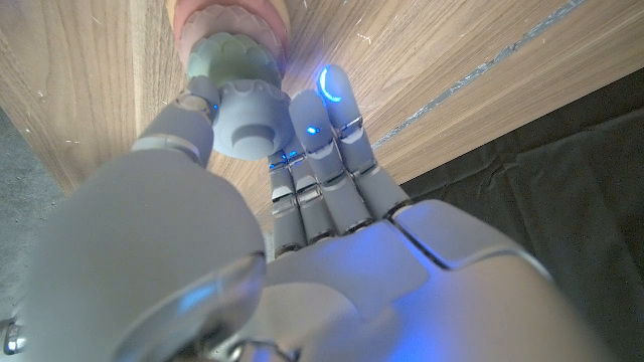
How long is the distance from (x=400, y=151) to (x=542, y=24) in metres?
0.245

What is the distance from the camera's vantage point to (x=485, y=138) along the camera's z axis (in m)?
0.465

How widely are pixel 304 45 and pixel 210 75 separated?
0.117 meters

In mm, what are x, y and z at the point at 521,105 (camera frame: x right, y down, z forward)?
(340, -124, 374)

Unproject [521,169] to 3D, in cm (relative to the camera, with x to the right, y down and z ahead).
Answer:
(40.1, -3.0, 44.1)

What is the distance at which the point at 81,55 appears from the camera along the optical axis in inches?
7.64

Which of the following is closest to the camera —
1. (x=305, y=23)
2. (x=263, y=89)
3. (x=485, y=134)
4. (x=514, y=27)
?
(x=263, y=89)

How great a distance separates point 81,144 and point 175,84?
6.88 inches

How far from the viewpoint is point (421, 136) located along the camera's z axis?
41.5 cm

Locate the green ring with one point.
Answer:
(233, 58)

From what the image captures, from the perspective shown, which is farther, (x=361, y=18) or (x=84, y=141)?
(x=84, y=141)

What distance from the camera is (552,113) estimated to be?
0.409m

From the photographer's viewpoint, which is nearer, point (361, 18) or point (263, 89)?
point (263, 89)

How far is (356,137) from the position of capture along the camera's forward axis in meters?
0.112

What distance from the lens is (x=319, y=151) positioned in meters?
0.111

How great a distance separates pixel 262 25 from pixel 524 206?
21.19 inches

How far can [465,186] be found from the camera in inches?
20.54

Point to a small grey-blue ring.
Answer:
(247, 119)

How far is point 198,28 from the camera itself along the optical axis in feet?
0.460
